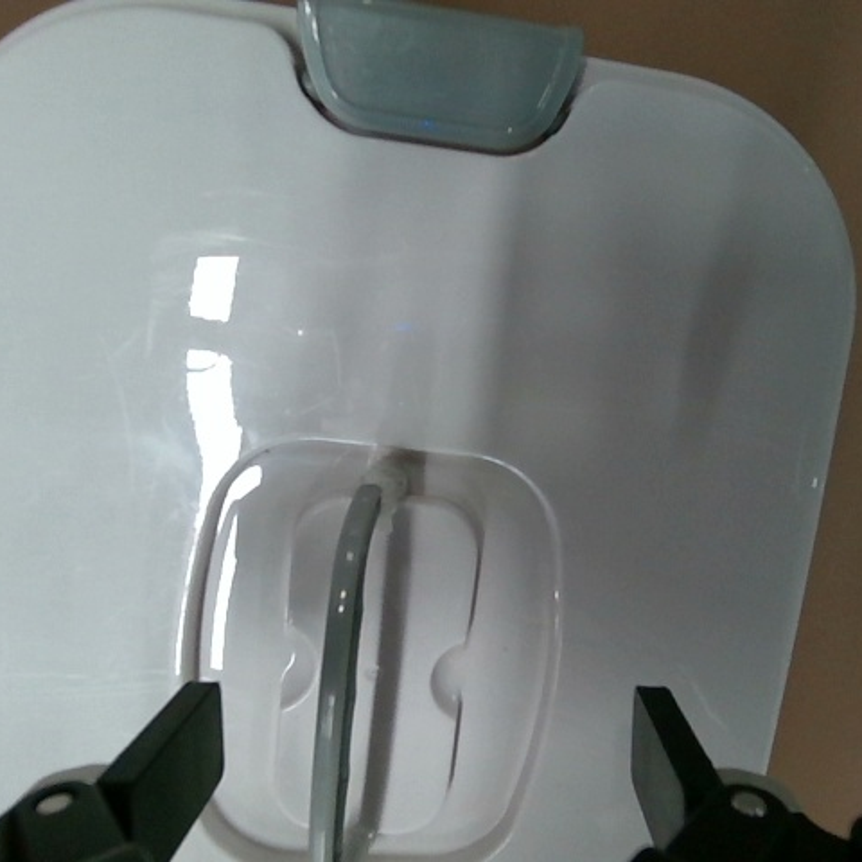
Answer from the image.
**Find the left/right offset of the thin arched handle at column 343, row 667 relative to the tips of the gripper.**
2.6 centimeters left

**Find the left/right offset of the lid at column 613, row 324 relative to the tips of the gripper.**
5.1 centimeters right

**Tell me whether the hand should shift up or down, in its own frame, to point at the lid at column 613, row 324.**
up

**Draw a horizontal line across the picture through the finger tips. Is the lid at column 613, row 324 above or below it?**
above

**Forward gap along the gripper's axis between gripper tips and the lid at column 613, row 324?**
about 4.8 centimeters

